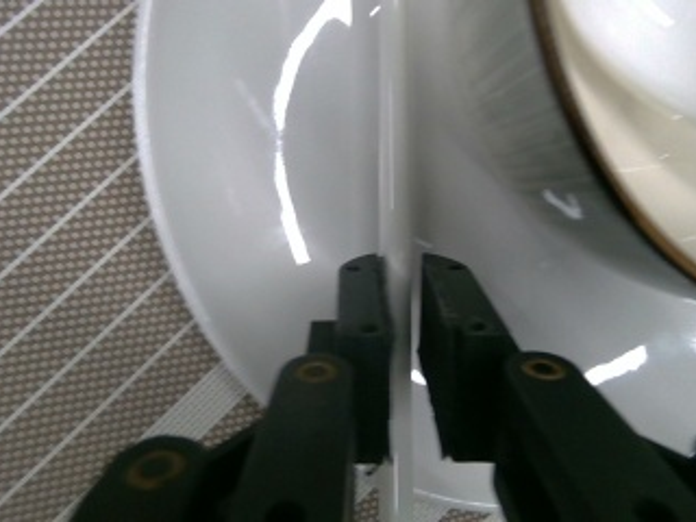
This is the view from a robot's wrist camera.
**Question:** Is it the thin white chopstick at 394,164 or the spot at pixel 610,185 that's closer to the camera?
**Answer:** The spot at pixel 610,185

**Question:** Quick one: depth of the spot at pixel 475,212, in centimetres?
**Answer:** 12.3 cm

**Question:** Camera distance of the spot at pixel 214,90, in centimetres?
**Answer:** 10.5 cm

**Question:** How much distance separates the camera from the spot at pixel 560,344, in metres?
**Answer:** 0.134 m

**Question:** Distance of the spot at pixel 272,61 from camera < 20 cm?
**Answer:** Yes

